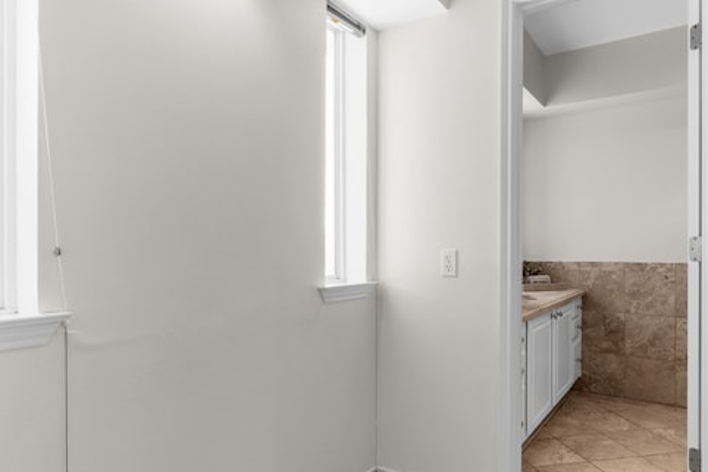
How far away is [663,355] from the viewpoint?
137 inches

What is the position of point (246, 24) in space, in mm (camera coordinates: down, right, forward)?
(-735, -373, 1710)

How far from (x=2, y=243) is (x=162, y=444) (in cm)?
70

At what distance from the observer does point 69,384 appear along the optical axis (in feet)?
4.01

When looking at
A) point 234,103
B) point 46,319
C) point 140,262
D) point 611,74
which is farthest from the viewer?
point 611,74

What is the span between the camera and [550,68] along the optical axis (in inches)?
150

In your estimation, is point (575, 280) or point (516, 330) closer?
point (516, 330)

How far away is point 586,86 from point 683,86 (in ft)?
2.07

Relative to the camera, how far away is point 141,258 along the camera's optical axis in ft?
4.56

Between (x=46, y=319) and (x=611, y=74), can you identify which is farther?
(x=611, y=74)

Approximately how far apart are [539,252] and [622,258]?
2.12 ft

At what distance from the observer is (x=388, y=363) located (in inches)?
91.9

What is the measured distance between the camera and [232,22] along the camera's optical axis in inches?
65.5

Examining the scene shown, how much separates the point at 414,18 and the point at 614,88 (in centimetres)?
205

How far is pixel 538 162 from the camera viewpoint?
13.6ft

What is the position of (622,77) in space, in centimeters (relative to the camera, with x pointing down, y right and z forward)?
(-116, 197, 347)

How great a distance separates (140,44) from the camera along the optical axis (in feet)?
4.58

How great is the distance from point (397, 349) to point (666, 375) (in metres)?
2.46

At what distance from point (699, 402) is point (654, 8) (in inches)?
102

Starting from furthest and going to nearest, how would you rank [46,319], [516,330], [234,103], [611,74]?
1. [611,74]
2. [516,330]
3. [234,103]
4. [46,319]

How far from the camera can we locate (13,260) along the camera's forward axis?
120cm

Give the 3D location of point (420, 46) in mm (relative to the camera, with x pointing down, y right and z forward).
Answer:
(-886, 317, 2261)

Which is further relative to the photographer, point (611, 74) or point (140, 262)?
point (611, 74)
